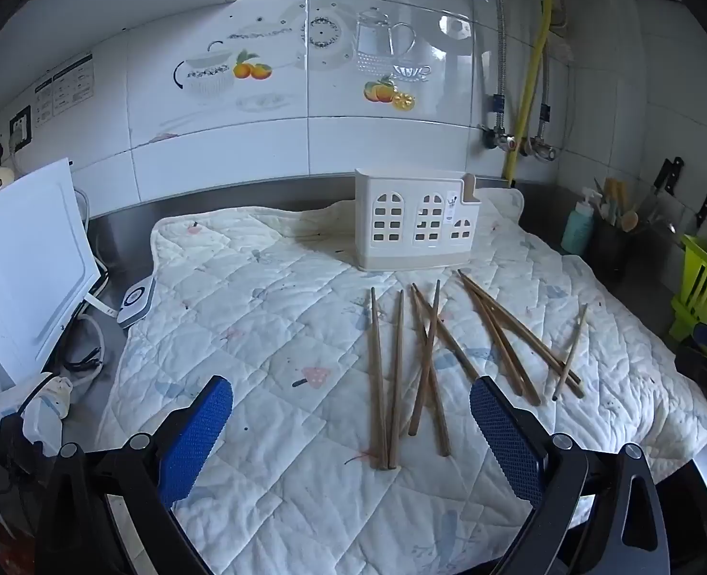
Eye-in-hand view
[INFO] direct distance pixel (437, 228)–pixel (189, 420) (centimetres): 40.6
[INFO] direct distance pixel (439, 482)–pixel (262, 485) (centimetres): 13.3
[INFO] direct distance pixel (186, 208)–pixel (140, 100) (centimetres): 23.2
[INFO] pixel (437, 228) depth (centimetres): 41.7
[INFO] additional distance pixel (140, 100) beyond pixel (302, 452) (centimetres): 13.0
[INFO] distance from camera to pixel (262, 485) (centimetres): 17.5
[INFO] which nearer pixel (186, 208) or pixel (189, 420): pixel (189, 420)
